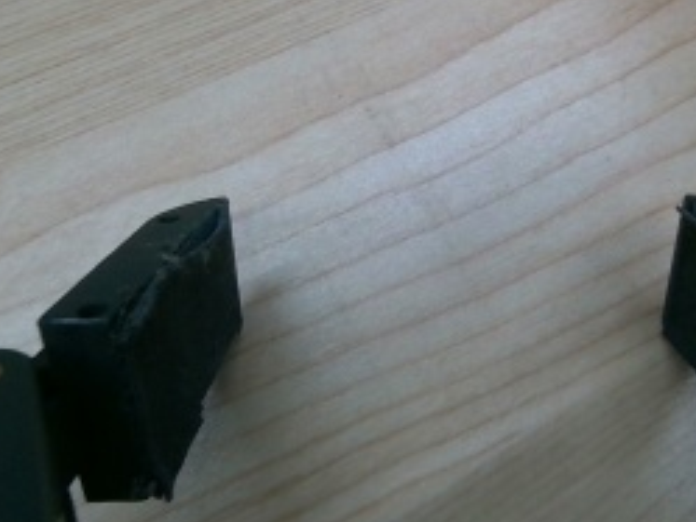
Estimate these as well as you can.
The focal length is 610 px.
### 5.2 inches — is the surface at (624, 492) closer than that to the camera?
yes

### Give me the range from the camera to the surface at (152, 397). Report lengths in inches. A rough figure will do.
about 3 inches

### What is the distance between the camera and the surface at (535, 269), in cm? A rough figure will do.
about 10 centimeters

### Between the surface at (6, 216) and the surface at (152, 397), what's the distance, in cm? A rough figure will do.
about 7 centimeters

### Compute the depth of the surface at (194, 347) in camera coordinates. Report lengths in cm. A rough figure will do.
about 8 centimeters

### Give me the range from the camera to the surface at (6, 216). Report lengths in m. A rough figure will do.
about 0.12 meters

